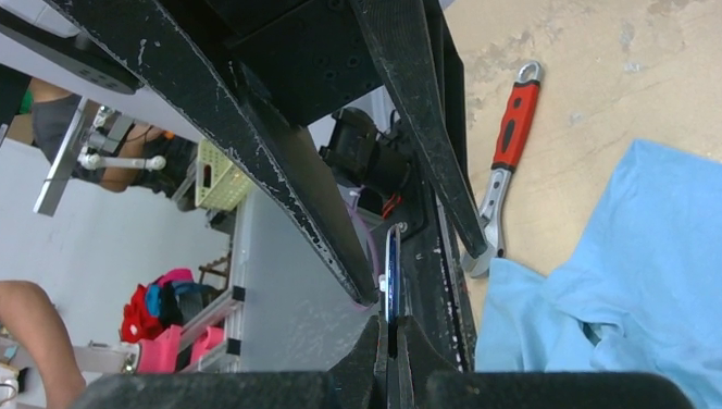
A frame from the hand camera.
**Question:** What's the distance between the spot at [204, 110] and the spot at [30, 268], in m?
**Answer:** ~2.973 meters

**Question:** From this vantage point, how far off is the spot at [12, 184], in m?
**Answer:** ~2.712 meters

**Question:** What is the distance between the camera and the spot at [250, 224], in m?
**Answer:** ~1.065 meters

**Question:** From the camera, how far is the spot at [439, 194], in m?
**Answer:** ~0.137 meters

**Question:** How far does the spot at [681, 144] lie from the point of view of this shot, in m?
**Answer:** ~0.372 meters

**Question:** What's the straight distance from the spot at [12, 184] over to the spot at [681, 144], in m?
**Answer:** ~3.186 meters

**Question:** Work out how far the spot at [204, 110] is from the camera's viewpoint. Give it in m.
**Answer:** ~0.133 meters

